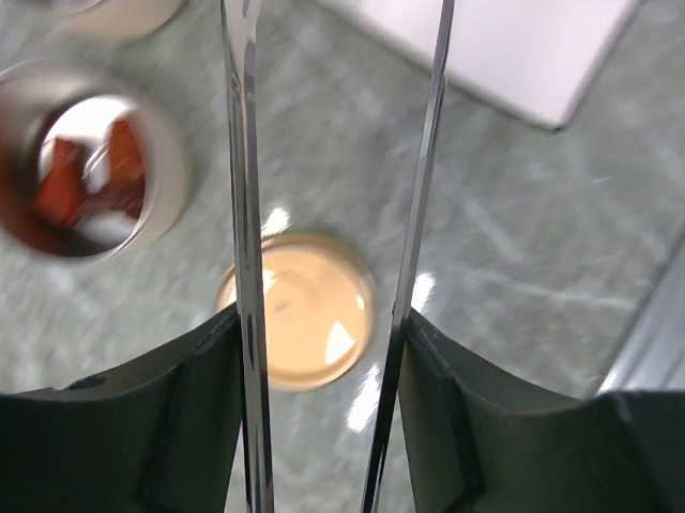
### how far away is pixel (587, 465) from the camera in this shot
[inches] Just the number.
1.5

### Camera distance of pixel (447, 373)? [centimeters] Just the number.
8.4

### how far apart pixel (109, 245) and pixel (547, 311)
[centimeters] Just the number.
32.6

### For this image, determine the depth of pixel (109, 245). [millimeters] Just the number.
289

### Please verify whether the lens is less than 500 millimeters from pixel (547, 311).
Yes.

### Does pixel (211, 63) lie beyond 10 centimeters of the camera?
Yes.

